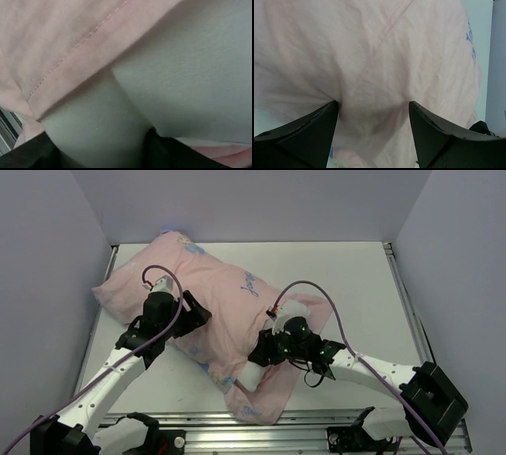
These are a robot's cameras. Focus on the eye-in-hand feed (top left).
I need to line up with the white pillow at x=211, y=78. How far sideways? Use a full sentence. The horizontal offset in the image from the tool tip to the white pillow at x=211, y=78 is 39mm right.
